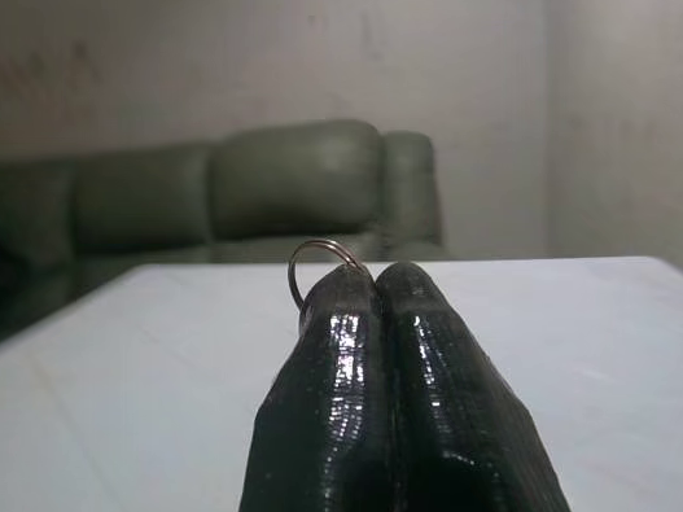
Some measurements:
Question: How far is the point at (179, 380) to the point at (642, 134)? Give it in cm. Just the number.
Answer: 89.5

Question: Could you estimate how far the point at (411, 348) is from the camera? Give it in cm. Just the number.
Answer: 7.1

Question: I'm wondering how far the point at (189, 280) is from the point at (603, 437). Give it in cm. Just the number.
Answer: 65.5

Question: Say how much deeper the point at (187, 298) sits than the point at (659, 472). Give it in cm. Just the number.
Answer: 48.0

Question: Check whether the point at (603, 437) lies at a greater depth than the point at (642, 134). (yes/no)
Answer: no

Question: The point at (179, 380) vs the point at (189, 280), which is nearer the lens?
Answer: point at (179, 380)

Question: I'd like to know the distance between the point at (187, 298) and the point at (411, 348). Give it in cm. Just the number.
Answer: 76.4

